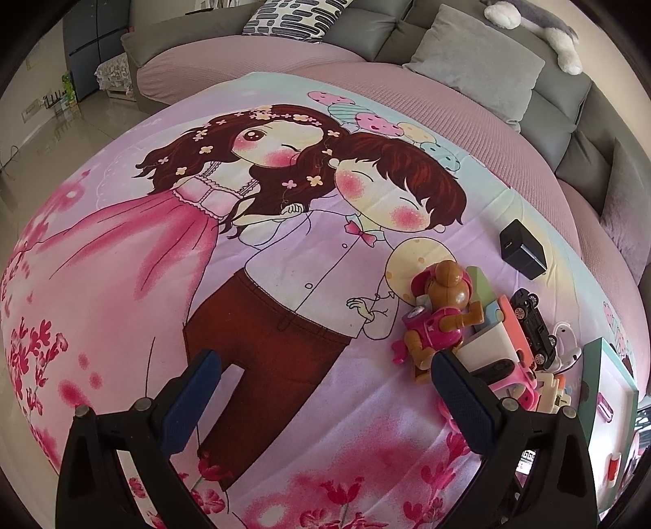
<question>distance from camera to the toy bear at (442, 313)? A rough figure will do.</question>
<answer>13cm</answer>
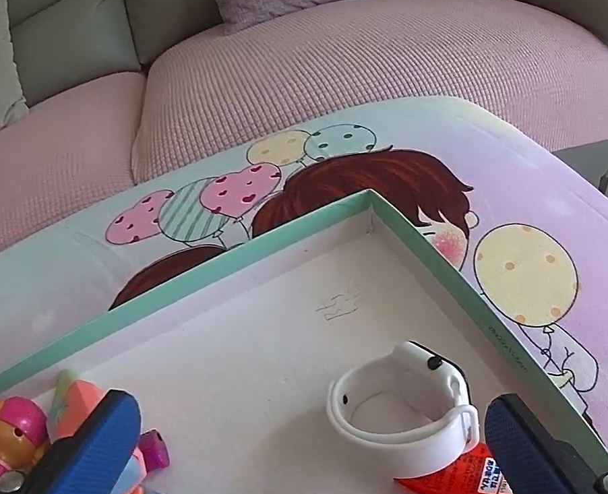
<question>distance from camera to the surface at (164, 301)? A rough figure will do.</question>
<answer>21cm</answer>
